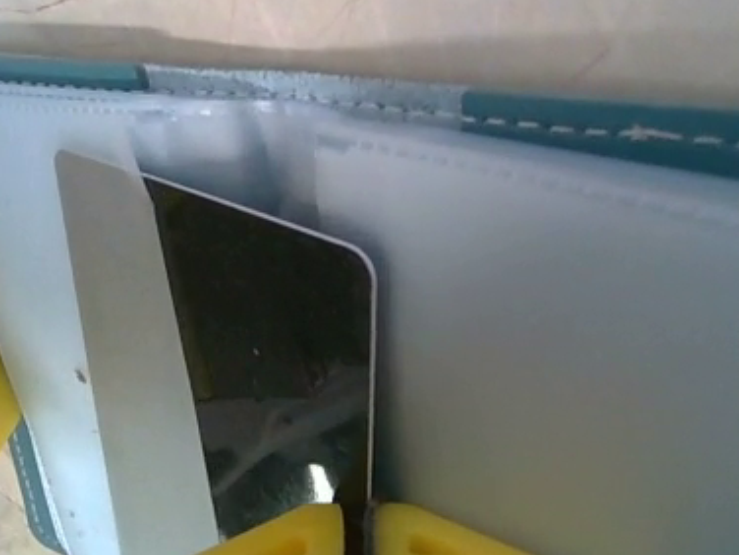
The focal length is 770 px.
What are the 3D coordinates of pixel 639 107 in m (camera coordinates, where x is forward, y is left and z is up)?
(0.068, -0.024, 0.015)

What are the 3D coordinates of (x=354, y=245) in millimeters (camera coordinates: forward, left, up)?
(81, 2, 3)

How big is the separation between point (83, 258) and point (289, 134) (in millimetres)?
41

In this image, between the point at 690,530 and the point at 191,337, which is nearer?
the point at 690,530

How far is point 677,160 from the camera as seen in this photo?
0.07 meters

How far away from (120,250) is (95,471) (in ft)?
0.15

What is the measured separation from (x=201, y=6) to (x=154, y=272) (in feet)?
0.11

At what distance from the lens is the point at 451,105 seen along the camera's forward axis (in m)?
0.08

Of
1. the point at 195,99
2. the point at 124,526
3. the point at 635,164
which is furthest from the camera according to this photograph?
the point at 124,526

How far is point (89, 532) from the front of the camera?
0.14m

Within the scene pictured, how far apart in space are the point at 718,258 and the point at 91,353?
0.288 ft

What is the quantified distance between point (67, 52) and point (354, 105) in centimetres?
4.9

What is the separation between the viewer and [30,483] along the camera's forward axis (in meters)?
0.15

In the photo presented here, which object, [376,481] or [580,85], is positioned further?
[376,481]

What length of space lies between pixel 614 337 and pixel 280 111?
43mm

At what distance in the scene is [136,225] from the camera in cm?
9.8

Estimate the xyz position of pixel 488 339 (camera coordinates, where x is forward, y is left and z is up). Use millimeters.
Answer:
(76, -12, -6)

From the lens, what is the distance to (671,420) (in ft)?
0.23

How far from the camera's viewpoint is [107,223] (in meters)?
0.10

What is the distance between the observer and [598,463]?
0.07m

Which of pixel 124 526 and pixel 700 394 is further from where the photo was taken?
pixel 124 526

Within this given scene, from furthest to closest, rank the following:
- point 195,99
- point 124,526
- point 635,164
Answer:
point 124,526 > point 195,99 > point 635,164

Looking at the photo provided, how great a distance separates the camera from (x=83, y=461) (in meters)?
0.13
